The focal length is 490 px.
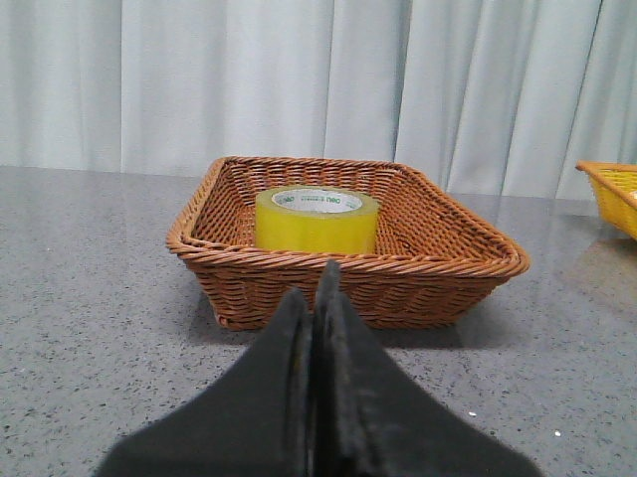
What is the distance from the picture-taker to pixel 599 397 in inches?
11.55

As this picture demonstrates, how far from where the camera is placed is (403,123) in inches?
30.33

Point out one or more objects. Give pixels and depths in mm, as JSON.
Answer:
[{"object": "brown wicker basket", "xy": [454, 259], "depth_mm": 309}]

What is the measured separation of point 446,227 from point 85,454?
0.325 m

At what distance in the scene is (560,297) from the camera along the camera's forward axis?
0.431 meters

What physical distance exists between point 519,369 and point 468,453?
0.942 feet

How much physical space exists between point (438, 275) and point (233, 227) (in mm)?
254

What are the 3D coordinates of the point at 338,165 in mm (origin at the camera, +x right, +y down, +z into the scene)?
(25, -65, 617)

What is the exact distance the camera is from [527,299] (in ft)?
1.382

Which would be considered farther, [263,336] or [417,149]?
[417,149]

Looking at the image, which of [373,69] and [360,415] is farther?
[373,69]

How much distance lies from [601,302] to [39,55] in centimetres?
78.5

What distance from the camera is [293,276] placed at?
0.299 m

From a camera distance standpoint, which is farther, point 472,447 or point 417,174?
point 417,174

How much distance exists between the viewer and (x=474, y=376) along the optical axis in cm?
30.5

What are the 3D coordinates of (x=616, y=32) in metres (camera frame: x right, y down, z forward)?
(0.459, -0.285, 0.759)

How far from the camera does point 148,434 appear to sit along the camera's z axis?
6.1 cm

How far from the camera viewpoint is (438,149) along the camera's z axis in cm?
79.4
